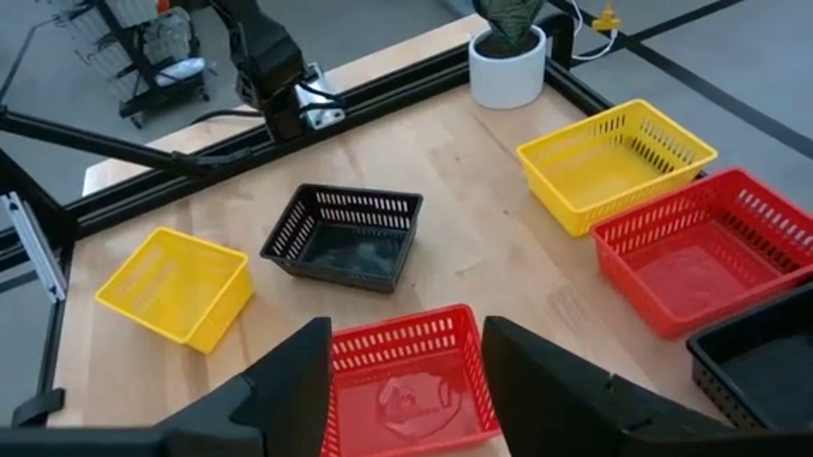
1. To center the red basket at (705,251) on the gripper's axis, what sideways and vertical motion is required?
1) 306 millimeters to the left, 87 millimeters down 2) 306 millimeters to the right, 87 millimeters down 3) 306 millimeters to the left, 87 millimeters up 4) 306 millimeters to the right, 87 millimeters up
2) 306 millimeters to the right, 87 millimeters down
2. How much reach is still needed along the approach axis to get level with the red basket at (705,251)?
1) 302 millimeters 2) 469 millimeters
1) 302 millimeters
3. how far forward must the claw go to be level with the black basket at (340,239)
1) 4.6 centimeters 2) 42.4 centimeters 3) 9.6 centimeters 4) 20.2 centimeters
2) 42.4 centimeters
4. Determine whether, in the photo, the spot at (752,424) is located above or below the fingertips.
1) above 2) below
2) below
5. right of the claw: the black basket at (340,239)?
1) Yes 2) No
2) No
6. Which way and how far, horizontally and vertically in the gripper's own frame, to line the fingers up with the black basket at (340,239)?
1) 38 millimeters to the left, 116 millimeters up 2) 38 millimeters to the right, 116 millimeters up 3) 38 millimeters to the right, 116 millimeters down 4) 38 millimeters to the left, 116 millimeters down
4) 38 millimeters to the left, 116 millimeters down
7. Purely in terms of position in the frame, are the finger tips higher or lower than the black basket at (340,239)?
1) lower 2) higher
1) lower
